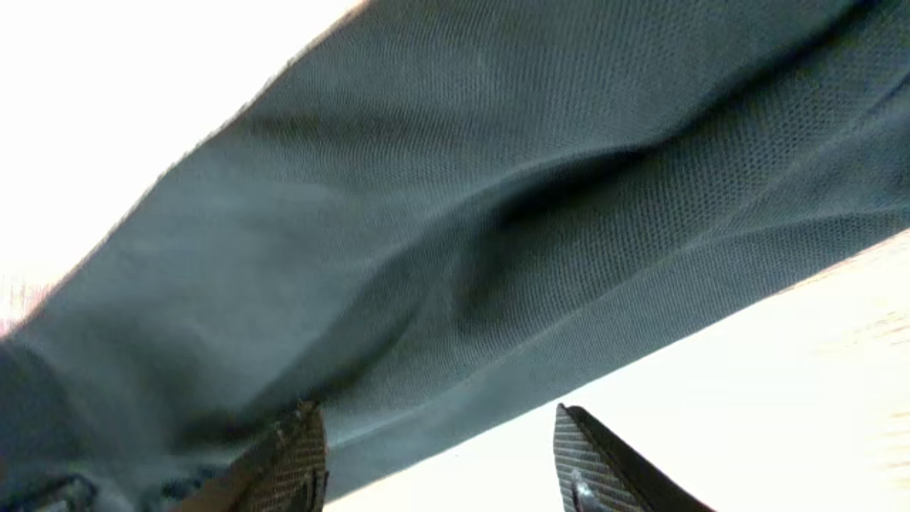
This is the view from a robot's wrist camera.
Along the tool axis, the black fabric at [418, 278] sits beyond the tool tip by 5.7 cm.
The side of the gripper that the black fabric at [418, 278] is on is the left.
